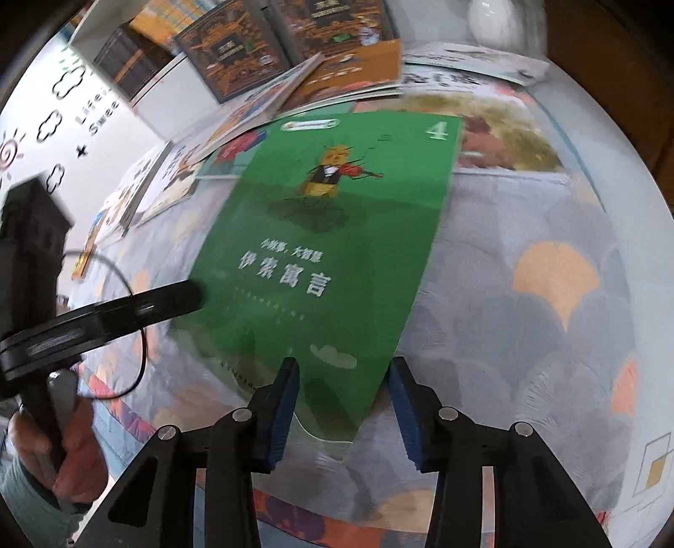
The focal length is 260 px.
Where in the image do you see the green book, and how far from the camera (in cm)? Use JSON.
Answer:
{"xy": [333, 236], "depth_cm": 14.3}

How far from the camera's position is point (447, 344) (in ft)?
0.37

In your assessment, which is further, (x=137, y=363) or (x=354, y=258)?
(x=137, y=363)

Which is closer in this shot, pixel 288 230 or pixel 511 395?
pixel 511 395

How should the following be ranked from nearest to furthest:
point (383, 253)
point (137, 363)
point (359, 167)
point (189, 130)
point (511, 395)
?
point (511, 395)
point (383, 253)
point (359, 167)
point (137, 363)
point (189, 130)

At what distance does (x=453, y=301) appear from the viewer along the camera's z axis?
11.8cm

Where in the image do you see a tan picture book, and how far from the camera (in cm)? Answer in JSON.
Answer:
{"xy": [501, 139], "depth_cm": 13.5}

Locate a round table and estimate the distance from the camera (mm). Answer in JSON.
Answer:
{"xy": [548, 321], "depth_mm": 97}

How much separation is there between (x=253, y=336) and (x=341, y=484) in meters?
0.10

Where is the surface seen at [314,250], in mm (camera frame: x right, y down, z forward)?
(-15, -27, 144)

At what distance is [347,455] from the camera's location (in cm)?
11.3

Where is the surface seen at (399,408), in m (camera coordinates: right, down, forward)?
(0.022, 0.042, 0.092)

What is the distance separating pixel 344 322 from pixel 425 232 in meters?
0.06

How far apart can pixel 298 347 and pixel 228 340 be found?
58mm

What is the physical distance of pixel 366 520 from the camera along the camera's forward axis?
9.7 centimetres

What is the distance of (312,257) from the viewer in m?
0.14

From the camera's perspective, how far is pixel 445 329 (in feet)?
0.38

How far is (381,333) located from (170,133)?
83.2cm

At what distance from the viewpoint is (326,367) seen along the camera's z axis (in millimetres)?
124

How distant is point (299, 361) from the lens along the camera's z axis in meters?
0.13
